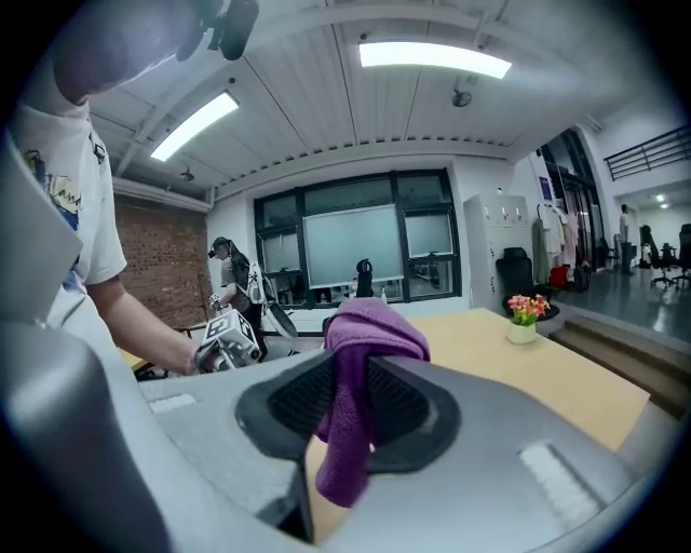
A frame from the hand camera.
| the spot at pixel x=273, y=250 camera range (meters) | 2.70 |
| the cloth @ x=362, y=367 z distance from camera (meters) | 0.09 |
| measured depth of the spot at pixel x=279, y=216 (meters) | 2.69 |
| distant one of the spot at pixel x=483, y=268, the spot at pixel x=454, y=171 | spot at pixel x=454, y=171 |
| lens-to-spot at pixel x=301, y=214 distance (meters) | 2.59 |
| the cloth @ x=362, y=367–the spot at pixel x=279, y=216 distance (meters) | 3.11 |
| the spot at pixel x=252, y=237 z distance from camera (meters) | 2.55 |
